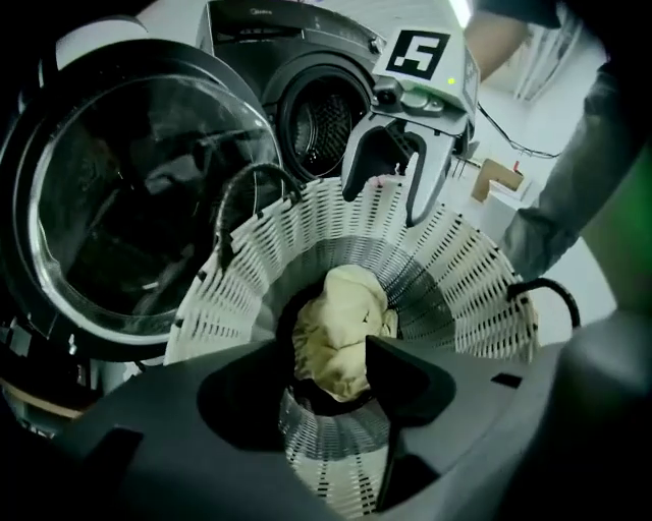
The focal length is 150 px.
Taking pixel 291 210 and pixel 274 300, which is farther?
pixel 274 300

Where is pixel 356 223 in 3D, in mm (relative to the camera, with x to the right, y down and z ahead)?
(65, -85, 315)

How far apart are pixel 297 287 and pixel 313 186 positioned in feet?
0.820

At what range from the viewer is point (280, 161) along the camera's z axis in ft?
0.571

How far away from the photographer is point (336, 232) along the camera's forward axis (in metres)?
0.321

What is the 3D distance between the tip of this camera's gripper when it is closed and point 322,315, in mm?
258

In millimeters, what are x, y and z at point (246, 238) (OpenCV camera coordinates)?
(-85, -27, 153)

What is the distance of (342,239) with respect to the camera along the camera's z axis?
1.126ft

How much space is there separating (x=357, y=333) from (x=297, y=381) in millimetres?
216

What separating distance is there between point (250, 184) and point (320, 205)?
129 mm

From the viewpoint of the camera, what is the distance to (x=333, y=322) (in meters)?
0.327

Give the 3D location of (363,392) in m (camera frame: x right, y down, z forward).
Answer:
(0.081, 0.275, 0.265)

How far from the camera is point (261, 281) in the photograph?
21.2 cm

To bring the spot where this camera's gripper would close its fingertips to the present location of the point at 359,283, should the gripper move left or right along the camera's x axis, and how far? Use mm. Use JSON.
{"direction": "right", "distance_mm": 71}

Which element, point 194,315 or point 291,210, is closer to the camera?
point 194,315

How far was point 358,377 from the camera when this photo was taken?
0.904 ft

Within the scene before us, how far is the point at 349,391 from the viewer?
10.59 inches

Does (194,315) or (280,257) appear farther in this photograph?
(280,257)

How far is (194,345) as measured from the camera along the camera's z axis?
3.76 inches

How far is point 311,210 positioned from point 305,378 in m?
0.392

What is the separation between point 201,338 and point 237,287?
0.224 ft

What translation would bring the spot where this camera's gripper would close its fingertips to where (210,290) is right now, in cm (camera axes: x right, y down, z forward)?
(-11.3, -2.9, 1.0)

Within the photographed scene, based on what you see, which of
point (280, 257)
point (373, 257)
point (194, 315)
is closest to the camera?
point (194, 315)

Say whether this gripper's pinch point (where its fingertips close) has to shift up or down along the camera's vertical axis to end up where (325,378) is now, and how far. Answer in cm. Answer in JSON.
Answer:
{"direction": "down", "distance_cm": 20.5}

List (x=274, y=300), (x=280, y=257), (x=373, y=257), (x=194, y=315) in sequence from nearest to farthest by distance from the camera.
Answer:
(x=194, y=315)
(x=280, y=257)
(x=274, y=300)
(x=373, y=257)

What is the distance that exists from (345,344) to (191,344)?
0.947 feet

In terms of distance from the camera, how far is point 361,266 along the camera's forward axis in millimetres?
393
